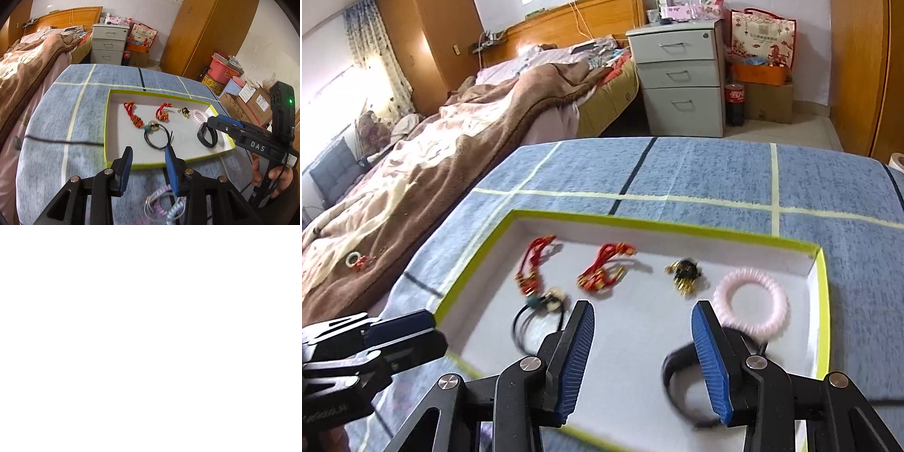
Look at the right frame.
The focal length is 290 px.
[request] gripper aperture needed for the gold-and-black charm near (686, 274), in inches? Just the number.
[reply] 0.8
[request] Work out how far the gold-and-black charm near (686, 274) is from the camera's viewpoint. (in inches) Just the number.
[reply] 7.7
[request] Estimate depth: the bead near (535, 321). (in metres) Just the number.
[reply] 0.206
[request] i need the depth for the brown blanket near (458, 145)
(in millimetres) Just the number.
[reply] 674
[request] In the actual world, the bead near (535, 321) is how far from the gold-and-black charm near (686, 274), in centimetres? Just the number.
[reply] 12.2
